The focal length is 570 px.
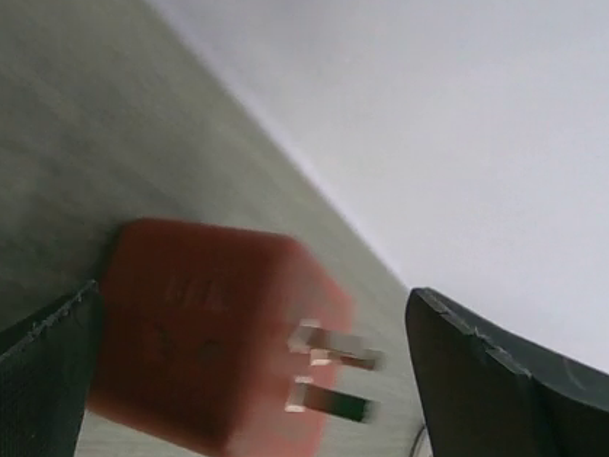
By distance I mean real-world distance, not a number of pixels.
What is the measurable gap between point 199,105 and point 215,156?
0.78 inches

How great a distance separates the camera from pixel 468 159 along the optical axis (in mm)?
220

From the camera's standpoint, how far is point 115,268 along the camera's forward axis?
0.514 ft

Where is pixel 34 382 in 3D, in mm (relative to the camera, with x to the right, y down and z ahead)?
(-50, 29, 103)

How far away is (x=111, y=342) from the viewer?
5.68 inches

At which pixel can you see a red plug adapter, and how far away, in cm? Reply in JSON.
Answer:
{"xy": [220, 342], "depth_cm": 13.4}

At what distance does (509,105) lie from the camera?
7.15 inches

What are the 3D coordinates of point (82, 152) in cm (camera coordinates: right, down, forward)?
(-6.0, -2.1, 15.1)

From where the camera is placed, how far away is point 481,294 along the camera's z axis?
0.390 meters

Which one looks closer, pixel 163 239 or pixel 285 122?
pixel 163 239

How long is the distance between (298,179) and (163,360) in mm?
134

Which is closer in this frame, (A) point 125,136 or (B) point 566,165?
(A) point 125,136

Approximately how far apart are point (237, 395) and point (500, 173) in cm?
14.7

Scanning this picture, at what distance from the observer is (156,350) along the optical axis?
0.458 feet

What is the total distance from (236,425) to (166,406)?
0.019 metres

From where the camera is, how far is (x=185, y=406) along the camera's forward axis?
5.12 inches

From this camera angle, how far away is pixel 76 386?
127 mm

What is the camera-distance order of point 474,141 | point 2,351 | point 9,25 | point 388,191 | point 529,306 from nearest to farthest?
point 2,351
point 9,25
point 474,141
point 388,191
point 529,306
